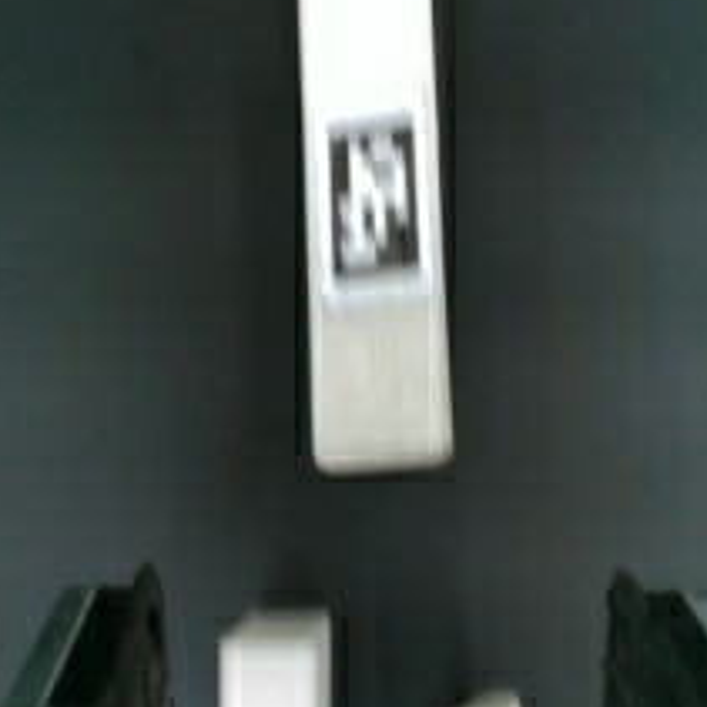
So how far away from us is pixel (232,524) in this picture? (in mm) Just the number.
144
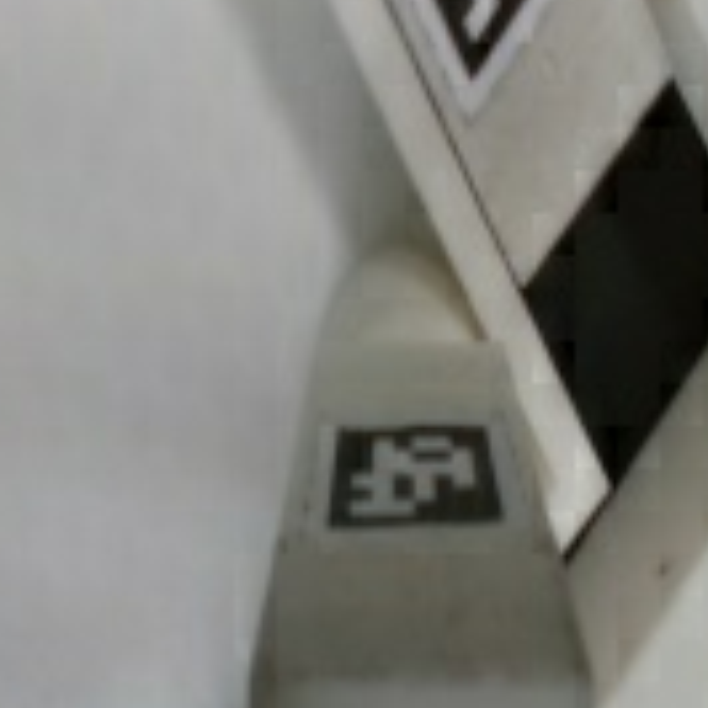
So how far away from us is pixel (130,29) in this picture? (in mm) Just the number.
159
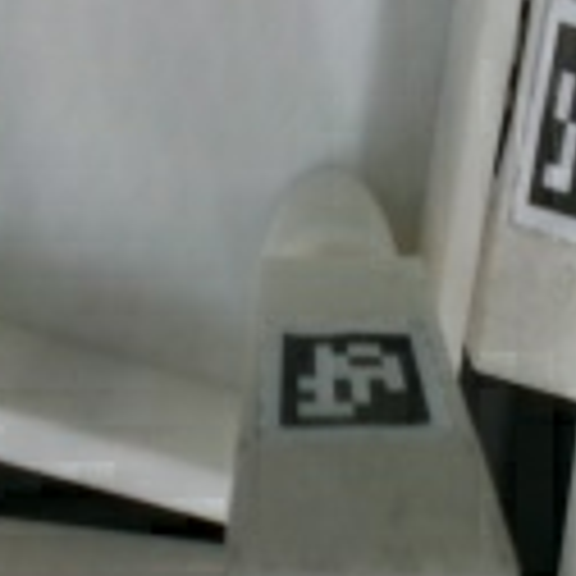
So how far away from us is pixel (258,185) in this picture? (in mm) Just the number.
168
